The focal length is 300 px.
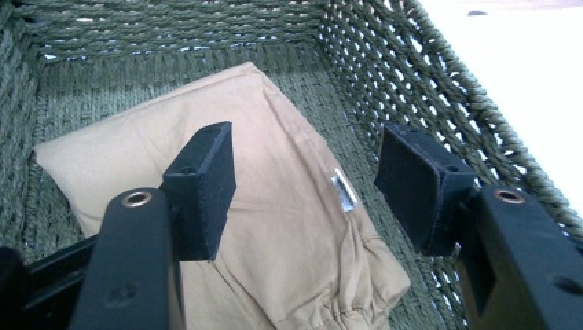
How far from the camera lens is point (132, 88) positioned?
251mm

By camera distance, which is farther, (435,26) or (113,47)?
(113,47)

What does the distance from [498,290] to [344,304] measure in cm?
10.9

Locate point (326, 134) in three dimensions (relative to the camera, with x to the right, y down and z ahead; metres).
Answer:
(0.032, -0.027, 0.260)

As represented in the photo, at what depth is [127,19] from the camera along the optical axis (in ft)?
0.769

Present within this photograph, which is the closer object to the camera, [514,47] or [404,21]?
[404,21]

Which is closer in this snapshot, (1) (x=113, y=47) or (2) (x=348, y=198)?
(2) (x=348, y=198)

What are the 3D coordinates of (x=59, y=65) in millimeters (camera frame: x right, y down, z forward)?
(-195, -84, 250)

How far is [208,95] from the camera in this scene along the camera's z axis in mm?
219

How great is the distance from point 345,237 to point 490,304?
0.118 m

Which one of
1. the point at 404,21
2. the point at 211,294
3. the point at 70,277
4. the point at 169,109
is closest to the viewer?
the point at 70,277

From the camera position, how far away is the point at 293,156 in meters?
0.211

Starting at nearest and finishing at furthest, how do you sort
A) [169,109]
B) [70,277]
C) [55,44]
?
[70,277]
[169,109]
[55,44]

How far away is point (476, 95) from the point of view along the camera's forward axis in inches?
5.84

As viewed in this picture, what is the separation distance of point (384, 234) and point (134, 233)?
0.194 metres

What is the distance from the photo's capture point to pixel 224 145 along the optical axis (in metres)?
0.102

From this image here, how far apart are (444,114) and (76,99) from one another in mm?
271

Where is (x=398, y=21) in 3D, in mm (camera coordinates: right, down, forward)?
(70, -93, 192)

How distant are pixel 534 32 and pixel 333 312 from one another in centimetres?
48.7

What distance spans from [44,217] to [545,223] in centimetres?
25.2

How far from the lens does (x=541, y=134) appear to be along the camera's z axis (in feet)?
1.021

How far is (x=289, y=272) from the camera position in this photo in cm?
17.0

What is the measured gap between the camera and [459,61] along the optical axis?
15.7 centimetres
